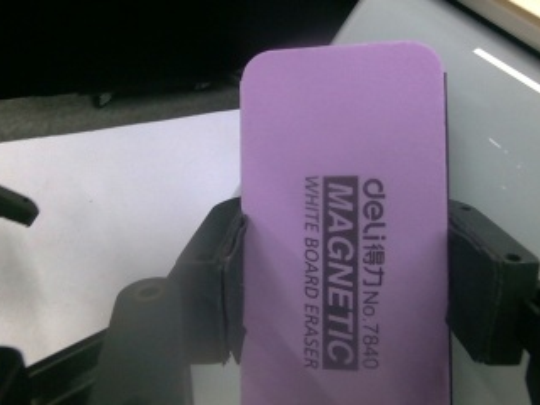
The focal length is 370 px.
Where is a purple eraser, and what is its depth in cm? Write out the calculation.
Pixel: (345, 346)
Edges: (248, 223), (446, 223)
Apparent size = 446 - 248 = 198 px
True size: about 4.7 cm
Depth = focal length * true size / apparent size = 370 * 4.7 / 198 = 8.8 cm
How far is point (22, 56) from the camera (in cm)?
109.6
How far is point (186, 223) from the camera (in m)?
0.366
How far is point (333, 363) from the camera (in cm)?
8.7
